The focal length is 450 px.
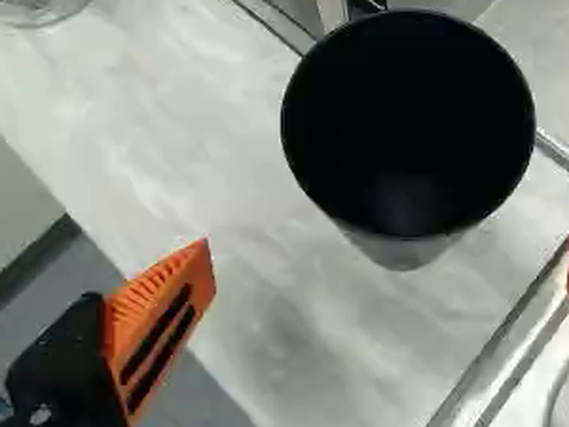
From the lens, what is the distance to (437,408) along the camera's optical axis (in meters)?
0.27

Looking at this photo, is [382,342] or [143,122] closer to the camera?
[382,342]

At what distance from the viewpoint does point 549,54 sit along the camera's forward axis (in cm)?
28.8

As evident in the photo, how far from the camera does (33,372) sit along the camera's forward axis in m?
0.13

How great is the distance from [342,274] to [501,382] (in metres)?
0.12

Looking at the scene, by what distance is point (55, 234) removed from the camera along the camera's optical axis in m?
1.22

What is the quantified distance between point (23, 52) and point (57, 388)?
0.36 m

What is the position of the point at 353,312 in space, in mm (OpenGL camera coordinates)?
(45, -62, -296)

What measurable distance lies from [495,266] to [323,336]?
0.391 feet

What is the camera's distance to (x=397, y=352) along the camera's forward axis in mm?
285

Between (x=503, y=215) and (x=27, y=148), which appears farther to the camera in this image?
(x=27, y=148)

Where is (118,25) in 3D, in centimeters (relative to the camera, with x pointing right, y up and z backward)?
(-13.3, 15.4, -38.1)

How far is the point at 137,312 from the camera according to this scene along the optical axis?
0.15 m

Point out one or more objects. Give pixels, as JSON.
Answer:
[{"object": "cup", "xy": [408, 129]}]

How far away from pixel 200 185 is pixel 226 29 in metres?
0.13

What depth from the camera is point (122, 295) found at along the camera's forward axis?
6.19 inches

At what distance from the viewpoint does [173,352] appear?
0.562 ft

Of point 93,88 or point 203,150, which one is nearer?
point 203,150
